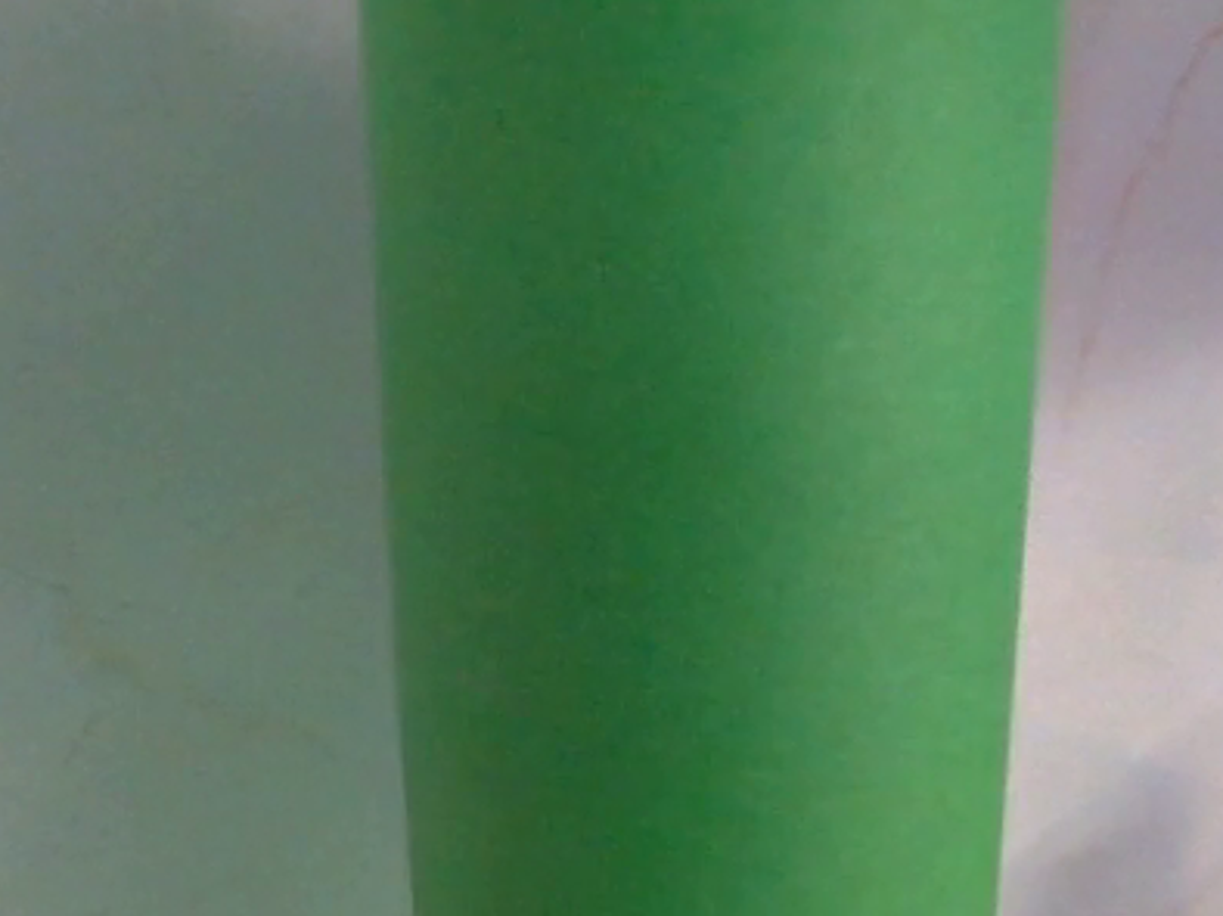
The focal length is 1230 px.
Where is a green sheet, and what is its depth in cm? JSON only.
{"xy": [712, 135], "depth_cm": 4.9}
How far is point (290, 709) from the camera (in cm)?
14.1
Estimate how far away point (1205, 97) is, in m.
0.275
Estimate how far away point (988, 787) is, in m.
0.063
